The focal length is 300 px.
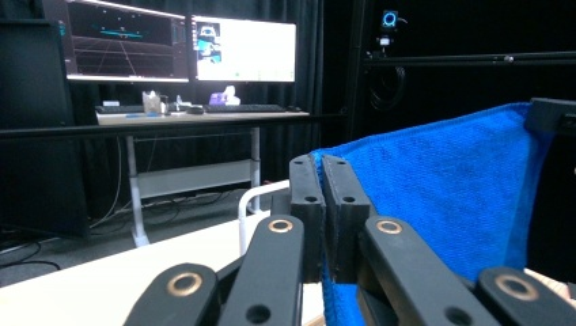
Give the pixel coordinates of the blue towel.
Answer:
[448,184]

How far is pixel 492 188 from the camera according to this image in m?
0.216

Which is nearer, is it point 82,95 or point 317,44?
point 82,95

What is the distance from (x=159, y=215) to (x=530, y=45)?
208.4cm

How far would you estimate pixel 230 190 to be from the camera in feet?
7.817

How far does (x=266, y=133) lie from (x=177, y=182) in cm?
80.7

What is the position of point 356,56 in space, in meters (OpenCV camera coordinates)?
(0.349, -0.548, 1.507)

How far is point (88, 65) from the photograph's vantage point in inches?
52.02

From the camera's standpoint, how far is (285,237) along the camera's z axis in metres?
0.067

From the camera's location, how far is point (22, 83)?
128.3 centimetres

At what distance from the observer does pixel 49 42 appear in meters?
1.190

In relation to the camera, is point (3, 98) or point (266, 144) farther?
point (266, 144)

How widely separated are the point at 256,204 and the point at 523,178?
182.9 cm

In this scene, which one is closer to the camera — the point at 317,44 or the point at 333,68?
the point at 333,68

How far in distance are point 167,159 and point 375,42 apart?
4.891 ft

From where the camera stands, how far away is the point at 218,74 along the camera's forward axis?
1.678 metres

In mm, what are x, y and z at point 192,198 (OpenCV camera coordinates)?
(-721, 267, 2212)

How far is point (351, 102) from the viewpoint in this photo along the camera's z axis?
1.576 m
